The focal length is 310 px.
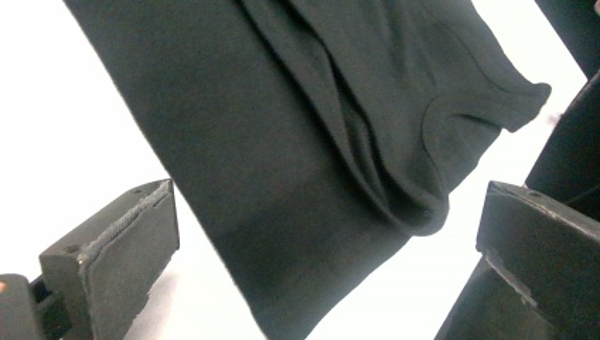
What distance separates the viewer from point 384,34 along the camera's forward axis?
22.9cm

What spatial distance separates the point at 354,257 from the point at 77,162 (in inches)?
4.76

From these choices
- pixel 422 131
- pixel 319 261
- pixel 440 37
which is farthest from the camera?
pixel 440 37

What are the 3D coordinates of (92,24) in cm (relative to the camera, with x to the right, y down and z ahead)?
(-8.5, -6.0, 12.5)

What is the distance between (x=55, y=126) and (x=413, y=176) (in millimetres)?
172

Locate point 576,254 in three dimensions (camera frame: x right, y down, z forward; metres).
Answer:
(0.058, 0.018, 0.063)

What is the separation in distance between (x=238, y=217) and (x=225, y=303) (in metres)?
0.033

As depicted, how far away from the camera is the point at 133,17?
13.4cm

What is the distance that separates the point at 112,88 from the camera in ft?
0.395

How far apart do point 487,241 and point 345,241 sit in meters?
0.073

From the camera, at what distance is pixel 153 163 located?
0.119 metres

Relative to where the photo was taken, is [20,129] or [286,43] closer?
[20,129]

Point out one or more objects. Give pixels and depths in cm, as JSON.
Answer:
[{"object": "garment", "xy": [312, 128], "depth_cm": 16.1}]

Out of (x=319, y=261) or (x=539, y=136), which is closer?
(x=319, y=261)

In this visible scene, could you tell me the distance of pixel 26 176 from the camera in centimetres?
9.8

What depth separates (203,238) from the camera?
0.389 ft

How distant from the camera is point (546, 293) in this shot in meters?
0.069

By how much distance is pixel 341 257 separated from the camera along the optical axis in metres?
0.145
